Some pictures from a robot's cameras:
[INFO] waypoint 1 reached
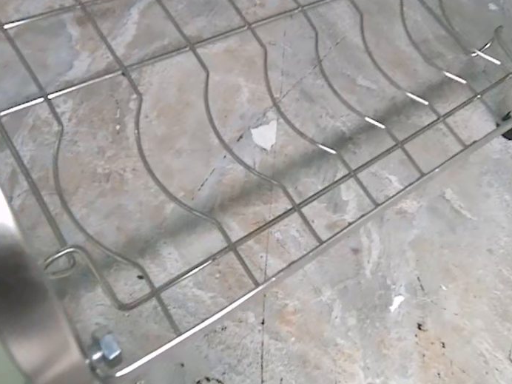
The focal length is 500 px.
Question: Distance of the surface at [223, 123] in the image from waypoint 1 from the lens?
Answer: 280 millimeters

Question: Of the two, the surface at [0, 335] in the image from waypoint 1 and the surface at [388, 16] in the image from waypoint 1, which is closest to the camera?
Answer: the surface at [0, 335] in the image from waypoint 1

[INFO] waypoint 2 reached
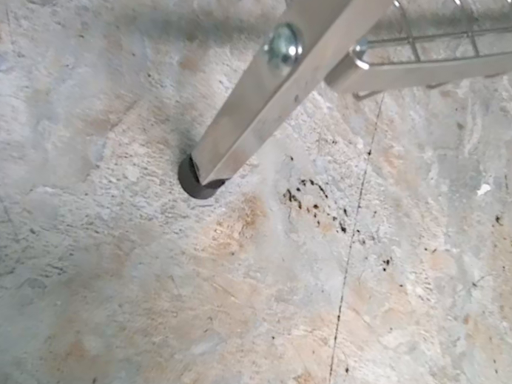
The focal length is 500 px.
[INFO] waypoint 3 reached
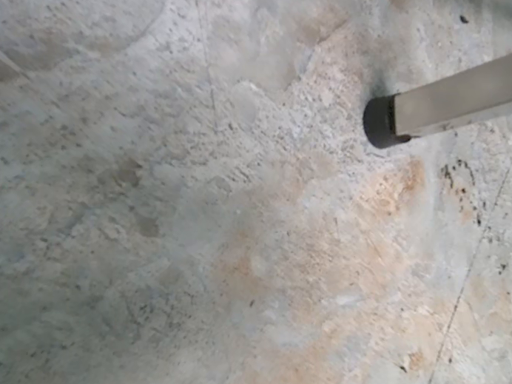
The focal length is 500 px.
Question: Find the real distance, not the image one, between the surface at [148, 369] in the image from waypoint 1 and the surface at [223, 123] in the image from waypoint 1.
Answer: 130 millimeters

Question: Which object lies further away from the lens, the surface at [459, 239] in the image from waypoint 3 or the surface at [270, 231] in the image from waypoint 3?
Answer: the surface at [459, 239] in the image from waypoint 3

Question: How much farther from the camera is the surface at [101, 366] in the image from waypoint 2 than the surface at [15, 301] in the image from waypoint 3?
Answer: 43 millimeters

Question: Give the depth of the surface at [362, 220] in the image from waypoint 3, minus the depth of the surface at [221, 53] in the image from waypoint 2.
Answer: -38 millimeters

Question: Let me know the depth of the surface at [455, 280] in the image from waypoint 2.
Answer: 229 millimeters

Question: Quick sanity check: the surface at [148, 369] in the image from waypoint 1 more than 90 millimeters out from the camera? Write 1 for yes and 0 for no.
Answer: 1

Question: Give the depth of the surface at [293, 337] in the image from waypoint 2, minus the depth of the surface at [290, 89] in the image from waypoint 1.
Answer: -122 millimeters

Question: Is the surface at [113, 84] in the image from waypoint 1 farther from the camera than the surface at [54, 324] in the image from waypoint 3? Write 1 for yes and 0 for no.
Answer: 1

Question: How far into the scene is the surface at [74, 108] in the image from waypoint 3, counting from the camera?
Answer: 117 millimeters

